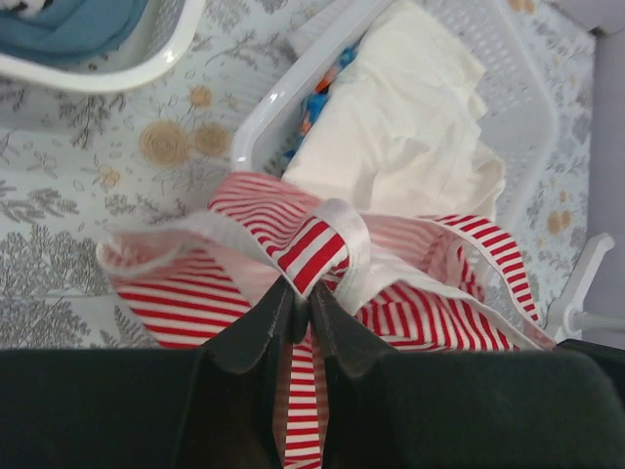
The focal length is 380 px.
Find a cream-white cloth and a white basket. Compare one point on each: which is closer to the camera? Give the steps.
Cream-white cloth: pixel (394, 147), depth ≈ 38.8 cm
White basket: pixel (107, 77), depth ≈ 22.4 cm
Depths: 22.4 < 38.8
Closer to the camera: white basket
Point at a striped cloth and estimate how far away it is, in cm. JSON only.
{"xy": [322, 238], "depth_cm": 13.7}
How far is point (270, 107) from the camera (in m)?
0.258
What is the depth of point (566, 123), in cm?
65.2
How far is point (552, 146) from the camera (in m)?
0.431
